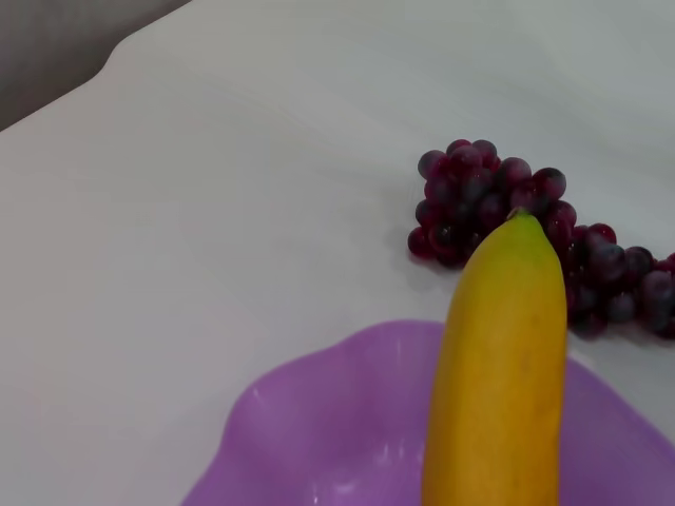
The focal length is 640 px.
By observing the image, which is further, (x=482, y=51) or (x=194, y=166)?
(x=482, y=51)

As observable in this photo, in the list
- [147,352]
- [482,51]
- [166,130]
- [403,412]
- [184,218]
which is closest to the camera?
[403,412]

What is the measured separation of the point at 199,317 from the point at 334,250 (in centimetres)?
9.1

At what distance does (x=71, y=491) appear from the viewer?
0.990ft

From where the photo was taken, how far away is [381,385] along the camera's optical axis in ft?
0.925

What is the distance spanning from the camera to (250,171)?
1.442 ft

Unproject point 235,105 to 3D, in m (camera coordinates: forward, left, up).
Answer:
(0.485, 0.071, 0.113)

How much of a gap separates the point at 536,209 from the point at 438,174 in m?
0.057

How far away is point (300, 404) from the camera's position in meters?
0.270

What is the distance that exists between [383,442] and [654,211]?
24.2 cm

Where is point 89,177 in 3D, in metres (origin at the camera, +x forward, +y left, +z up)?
(0.438, 0.163, 0.053)

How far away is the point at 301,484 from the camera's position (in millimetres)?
280

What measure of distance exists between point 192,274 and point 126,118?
16.2 centimetres

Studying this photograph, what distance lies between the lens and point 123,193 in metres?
0.428

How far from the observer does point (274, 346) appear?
351mm

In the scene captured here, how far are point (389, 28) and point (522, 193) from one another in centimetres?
27.5

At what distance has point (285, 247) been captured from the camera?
396 mm

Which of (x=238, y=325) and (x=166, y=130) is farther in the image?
(x=166, y=130)

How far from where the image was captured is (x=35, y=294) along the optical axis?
0.377 m

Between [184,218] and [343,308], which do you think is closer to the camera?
[343,308]

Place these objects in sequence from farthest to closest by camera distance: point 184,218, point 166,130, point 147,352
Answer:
point 166,130 → point 184,218 → point 147,352

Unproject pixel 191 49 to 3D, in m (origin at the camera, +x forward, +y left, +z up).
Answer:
(0.533, 0.114, 0.171)

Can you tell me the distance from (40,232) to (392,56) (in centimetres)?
29.8
